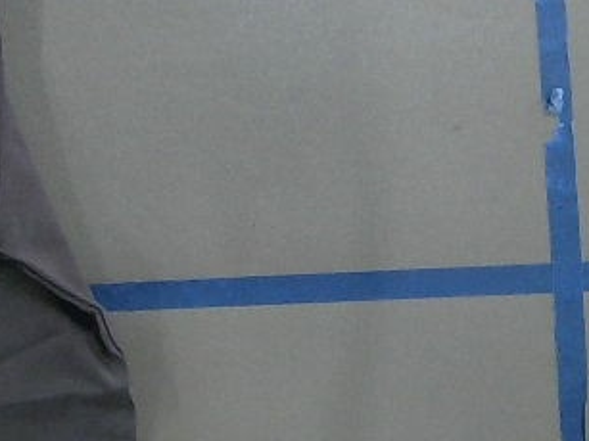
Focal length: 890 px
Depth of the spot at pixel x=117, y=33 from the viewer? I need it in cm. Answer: approximately 30.4 cm
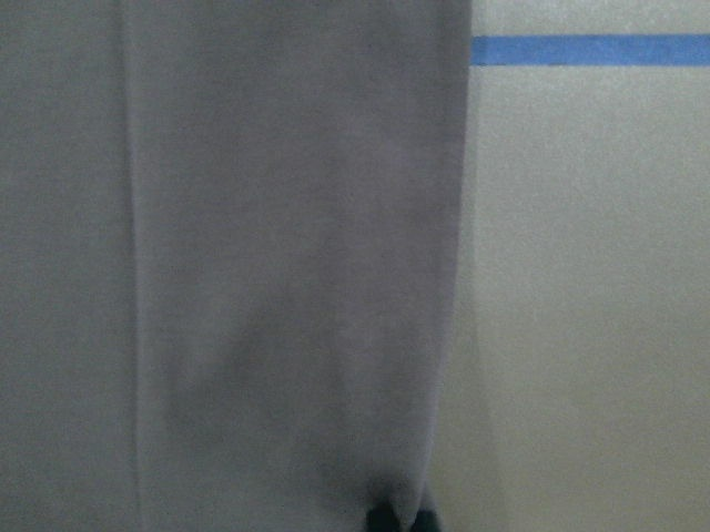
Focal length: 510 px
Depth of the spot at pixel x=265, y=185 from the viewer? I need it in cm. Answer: approximately 17.4 cm
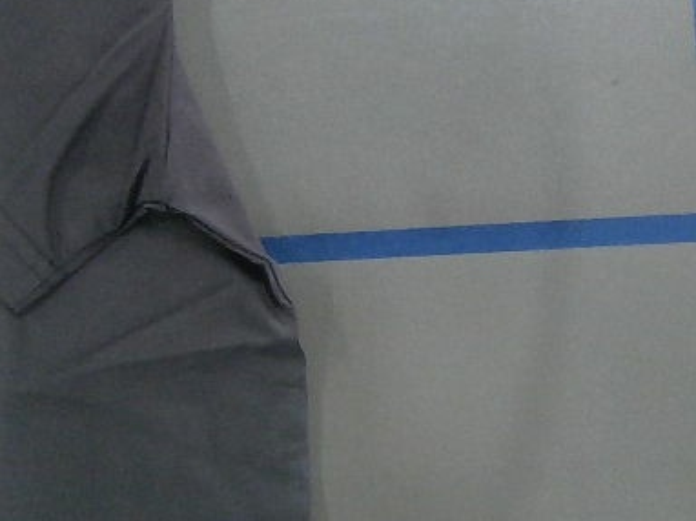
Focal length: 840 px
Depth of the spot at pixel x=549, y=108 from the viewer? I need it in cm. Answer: approximately 29.0 cm
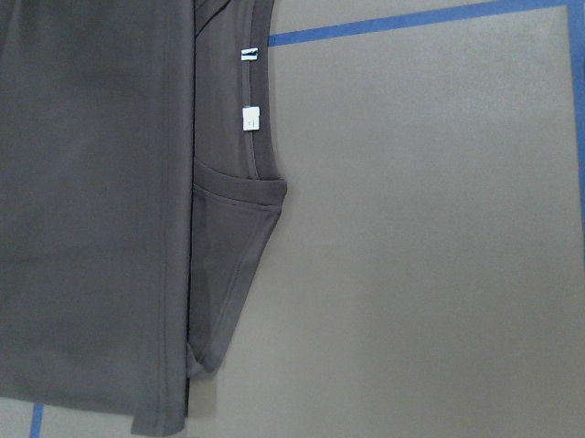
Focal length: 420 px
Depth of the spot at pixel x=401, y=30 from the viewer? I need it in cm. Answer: approximately 30.2 cm
